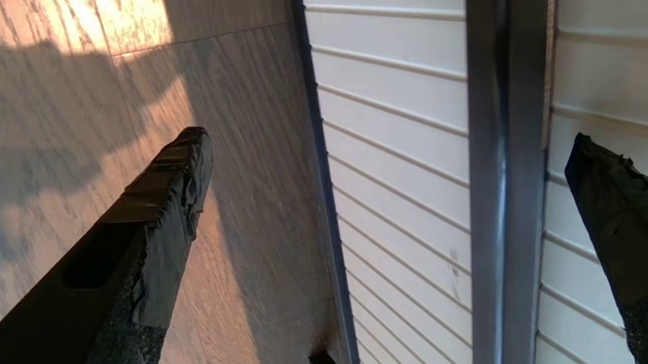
Depth to point x=587, y=296, please. [centimetres]
around 14.1 cm
Checking: how far is point x=574, y=359 from my camera right now? [centimetres]
around 15.5 cm
Please tell me the depth of point x=590, y=273 as seen from the camera. [centimetres]
around 13.8 cm
In three-dimensional space, how far apart are point x=590, y=273 and point x=388, y=219? [centimetres]
around 10.9 cm
Estimate, in the real 3D scene, the distance from point x=587, y=296 to point x=362, y=298. [centimetres]
around 17.9 cm
For this image, determine the depth of point x=362, y=298. [centimetres]
around 30.6 cm
